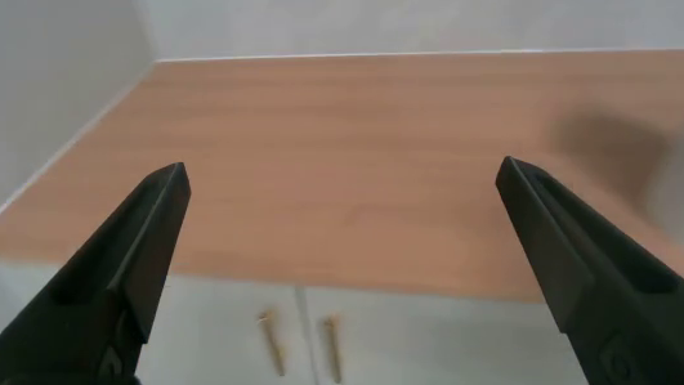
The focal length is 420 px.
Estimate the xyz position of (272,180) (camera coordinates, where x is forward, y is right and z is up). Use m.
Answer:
(0.536, -0.091, 0.015)

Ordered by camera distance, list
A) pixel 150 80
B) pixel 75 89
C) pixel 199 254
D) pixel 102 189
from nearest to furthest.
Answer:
pixel 199 254 < pixel 102 189 < pixel 75 89 < pixel 150 80

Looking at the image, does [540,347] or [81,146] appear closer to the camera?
[540,347]

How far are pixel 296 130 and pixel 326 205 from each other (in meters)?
0.18

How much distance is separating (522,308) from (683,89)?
505mm

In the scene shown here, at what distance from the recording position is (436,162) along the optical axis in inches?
21.60

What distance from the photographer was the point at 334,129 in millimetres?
624

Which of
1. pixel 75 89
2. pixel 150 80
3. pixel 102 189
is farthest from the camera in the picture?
pixel 150 80

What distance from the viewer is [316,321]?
1.581 feet

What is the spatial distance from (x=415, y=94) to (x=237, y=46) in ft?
1.31

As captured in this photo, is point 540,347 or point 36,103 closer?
point 540,347

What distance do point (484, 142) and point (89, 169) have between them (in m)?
0.56

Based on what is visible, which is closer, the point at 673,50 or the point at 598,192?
the point at 598,192

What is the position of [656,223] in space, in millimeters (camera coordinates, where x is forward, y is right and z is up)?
(439, 316, -31)

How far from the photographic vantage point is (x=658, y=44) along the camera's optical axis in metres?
0.78

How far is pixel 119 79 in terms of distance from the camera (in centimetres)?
76.2

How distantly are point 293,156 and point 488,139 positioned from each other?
26.8 centimetres

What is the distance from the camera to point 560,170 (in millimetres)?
521

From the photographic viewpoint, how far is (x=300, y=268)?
423 mm

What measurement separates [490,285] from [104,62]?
0.73m

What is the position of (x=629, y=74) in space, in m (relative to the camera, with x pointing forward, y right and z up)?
(0.717, 0.473, 0.196)

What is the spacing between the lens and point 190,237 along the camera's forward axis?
1.526ft

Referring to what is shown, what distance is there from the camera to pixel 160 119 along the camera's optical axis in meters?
0.68
